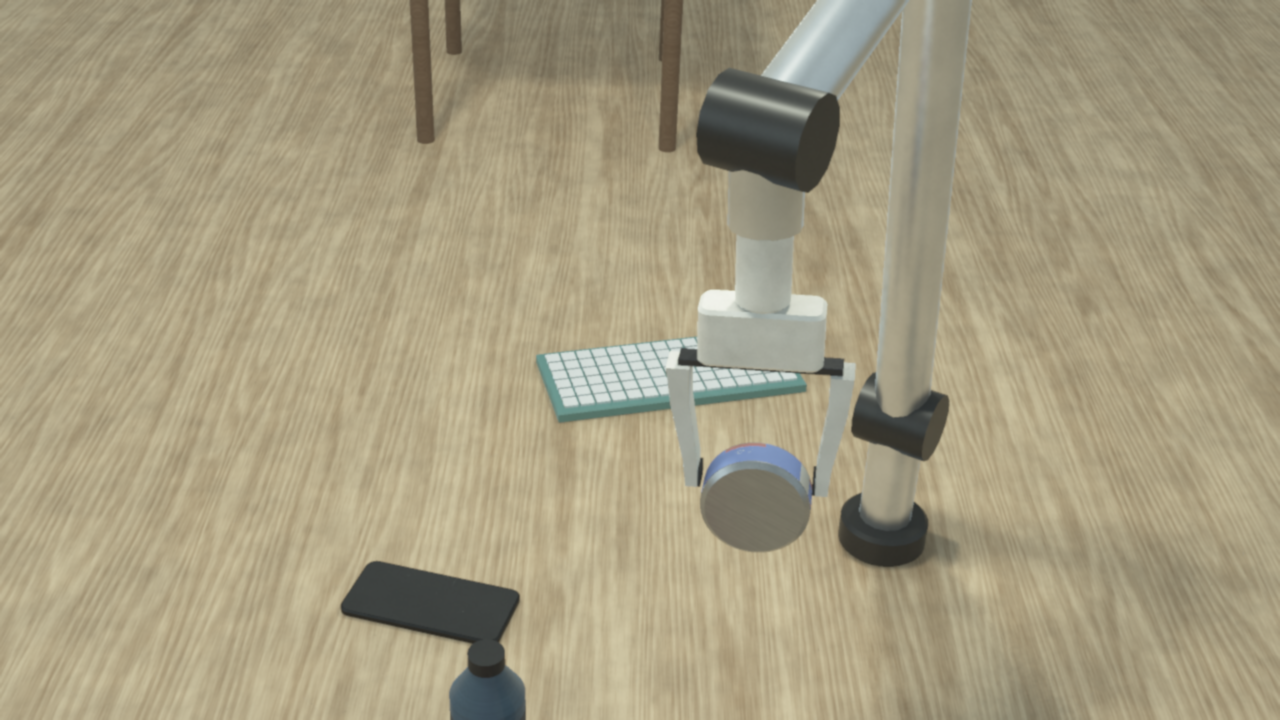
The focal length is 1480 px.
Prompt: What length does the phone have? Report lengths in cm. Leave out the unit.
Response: 16

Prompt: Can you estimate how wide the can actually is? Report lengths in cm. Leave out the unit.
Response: 8

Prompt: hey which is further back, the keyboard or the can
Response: keyboard

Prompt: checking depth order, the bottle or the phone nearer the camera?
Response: bottle

